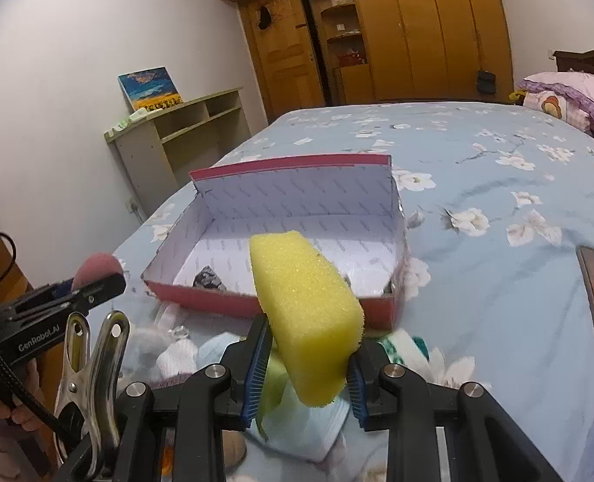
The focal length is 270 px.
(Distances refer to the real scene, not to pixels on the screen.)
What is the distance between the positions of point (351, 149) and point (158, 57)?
1.949m

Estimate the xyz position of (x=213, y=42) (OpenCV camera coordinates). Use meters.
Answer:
(-0.894, -2.089, 2.144)

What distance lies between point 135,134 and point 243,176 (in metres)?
1.308

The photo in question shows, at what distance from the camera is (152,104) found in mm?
1475

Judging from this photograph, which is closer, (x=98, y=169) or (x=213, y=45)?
(x=98, y=169)

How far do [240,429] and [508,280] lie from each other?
270 mm

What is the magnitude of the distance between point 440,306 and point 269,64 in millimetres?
3590

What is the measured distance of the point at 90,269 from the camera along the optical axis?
17.3 centimetres

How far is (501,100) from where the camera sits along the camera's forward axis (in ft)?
6.387

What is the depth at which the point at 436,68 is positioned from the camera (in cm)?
203.6

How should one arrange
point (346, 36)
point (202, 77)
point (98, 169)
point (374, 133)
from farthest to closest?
point (346, 36) → point (202, 77) → point (98, 169) → point (374, 133)

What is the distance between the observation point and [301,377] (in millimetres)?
89

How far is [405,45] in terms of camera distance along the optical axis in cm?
200.1

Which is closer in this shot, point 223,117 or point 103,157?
point 103,157

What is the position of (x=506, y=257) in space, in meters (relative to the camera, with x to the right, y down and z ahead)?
(0.227, 0.015, 0.226)

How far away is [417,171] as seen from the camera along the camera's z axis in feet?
1.431

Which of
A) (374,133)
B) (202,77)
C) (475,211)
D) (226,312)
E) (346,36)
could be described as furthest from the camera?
(346,36)

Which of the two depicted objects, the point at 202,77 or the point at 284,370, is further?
the point at 202,77

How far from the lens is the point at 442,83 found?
6.943ft

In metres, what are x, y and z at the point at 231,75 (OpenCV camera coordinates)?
(-0.746, -1.852, 2.523)

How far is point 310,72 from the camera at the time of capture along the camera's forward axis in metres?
2.738

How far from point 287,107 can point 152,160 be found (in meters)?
2.396

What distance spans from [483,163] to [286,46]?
315.6 centimetres
